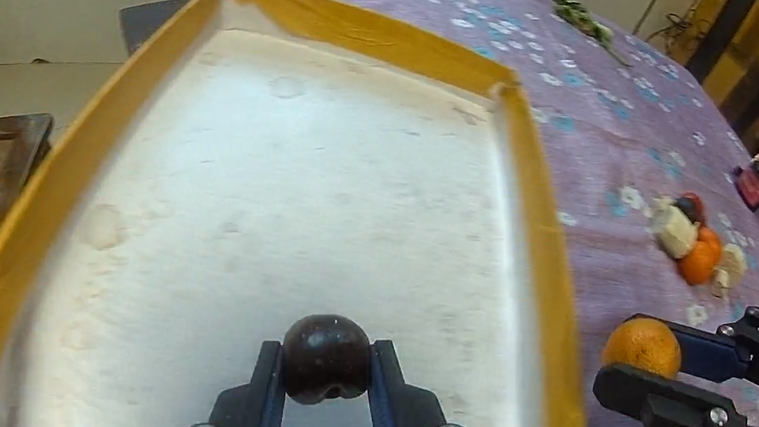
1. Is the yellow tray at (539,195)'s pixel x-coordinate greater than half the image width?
Yes
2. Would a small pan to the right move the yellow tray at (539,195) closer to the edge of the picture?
No
